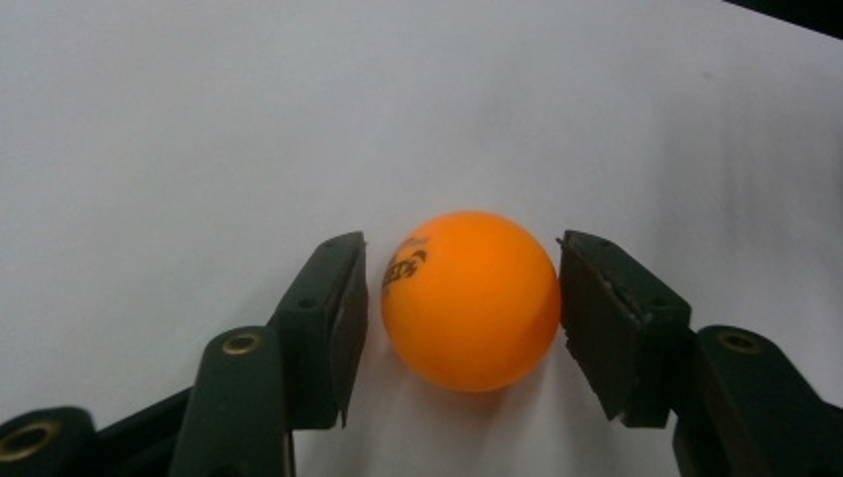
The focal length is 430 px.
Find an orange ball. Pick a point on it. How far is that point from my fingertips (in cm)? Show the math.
Where the fingertips would meet: pixel (458, 267), depth ≈ 11.4 cm
Orange ball: pixel (470, 301), depth ≈ 7.1 cm
Ahead = object depth − fingertip depth = 7.1 − 11.4 = -4.3 cm
Right of the fingertips ≈ -0.2 cm
Down from the fingertips ≈ 0.3 cm
Total distance = √(ahead² + right² + down²) = √((-4.3)² + (-0.2)² + 0.3²) = 4.3 cm
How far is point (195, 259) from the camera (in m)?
0.120
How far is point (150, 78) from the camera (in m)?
0.158
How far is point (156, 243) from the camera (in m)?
0.121
